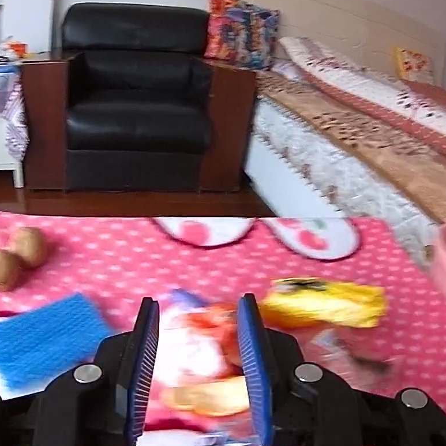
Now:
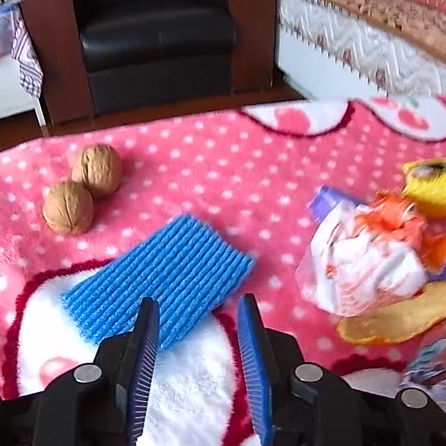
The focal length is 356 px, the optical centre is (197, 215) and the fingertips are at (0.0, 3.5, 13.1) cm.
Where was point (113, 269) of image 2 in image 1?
[21, 319]
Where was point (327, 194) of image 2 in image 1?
[178, 296]
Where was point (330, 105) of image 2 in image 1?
[237, 222]
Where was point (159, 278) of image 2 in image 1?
[51, 333]
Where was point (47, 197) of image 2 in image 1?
out of view
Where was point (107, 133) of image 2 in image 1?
[45, 219]
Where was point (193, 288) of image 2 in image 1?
[69, 344]
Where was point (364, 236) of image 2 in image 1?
[186, 330]
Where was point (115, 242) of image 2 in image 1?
[28, 302]
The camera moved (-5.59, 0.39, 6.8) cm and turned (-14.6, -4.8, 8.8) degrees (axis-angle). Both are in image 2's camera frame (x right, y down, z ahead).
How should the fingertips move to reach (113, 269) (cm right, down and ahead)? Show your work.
Same point in image 1: (21, 319)
Lens distortion: too large to triangulate
Depth by eye ≈ 17.8 cm
Right of the camera = (x - centre x) × depth / focal length = (113 - 197) × 17.8 / 356 = -4.2 cm
Down from the camera = (y - centre y) × depth / focal length = (269 - 215) × 17.8 / 356 = 2.7 cm
Offset = (right, down, depth) - fingertips = (-4.2, 2.7, 17.8) - (0.0, 3.5, 13.1) = (-4.2, -0.8, 4.7) cm
If I closed now, would that point be between the fingertips? no
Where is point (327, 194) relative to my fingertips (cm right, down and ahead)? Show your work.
Same point in image 1: (178, 296)
Lens distortion: small
With the camera's turn undone = (178, 296) rotated by (14.6, 4.8, -8.8) degrees = (213, 204)
Disparity in x = 213 - 327 = -114 px
Pixels from centre = 213 - 197 = 16 px
Depth = (focal length × move right - pixels from centre × move ahead) / disparity = (356 × (-5.59) - 16 × 6.8) / (-114) = (-1990.04 - 108.8) / (-114) = -2098.84 / (-114) = 18.4 cm
Right of the camera ≈ 7.0 cm
Down from the camera ≈ -1.1 cm
Offset = (right, down, depth) - fingertips = (7.0, -1.1, 18.4) - (0.0, 3.5, 13.1) = (7.0, -4.6, 5.3) cm
If I closed now, would that point be between the fingertips? no
